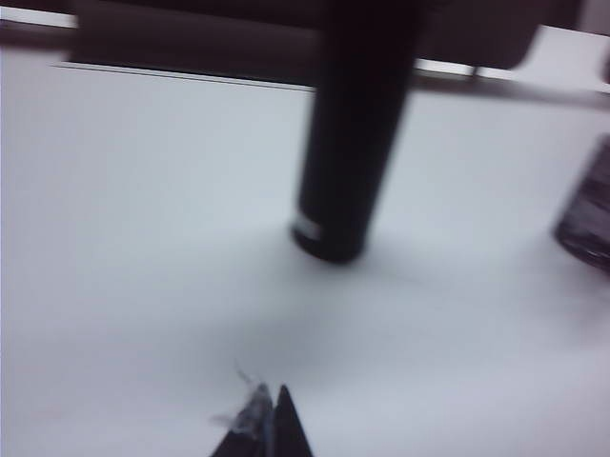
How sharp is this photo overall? The photo is noticeably blurry and out of focus.
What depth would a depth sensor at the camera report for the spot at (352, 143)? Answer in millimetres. 269
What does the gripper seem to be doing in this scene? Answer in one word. Reaching
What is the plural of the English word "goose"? The plural of "goose" is "geese".
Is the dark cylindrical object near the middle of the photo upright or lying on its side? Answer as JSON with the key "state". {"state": "upright"}
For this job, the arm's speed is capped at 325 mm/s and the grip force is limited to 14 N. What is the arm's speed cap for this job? 325 mm/s
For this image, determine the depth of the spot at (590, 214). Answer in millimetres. 376
